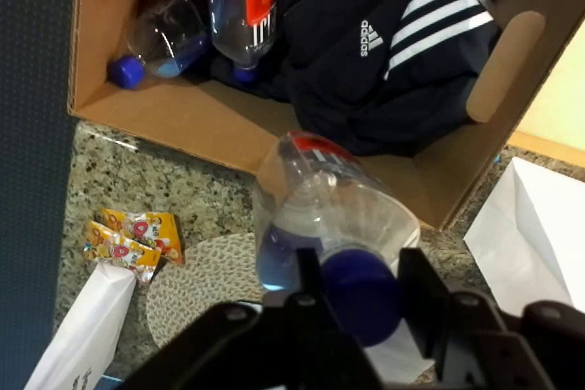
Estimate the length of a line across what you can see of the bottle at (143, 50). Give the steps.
True span ≈ 12.2 cm
Edge pixels: (108, 69), (202, 21)
Apparent span = √((202 - 108)² + (69 - 21)²) = 106 px
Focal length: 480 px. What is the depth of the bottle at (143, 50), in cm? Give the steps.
Distance = focal length · true span / apparent span = 480 · 12.2 / 106 = 55.2 cm
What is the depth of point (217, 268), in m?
0.725
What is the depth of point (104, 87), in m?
0.505
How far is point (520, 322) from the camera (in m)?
0.125
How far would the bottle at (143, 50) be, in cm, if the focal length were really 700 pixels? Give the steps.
Distance = focal length · true span / apparent span = 700 · 12.2 / 106 = 80.6 cm
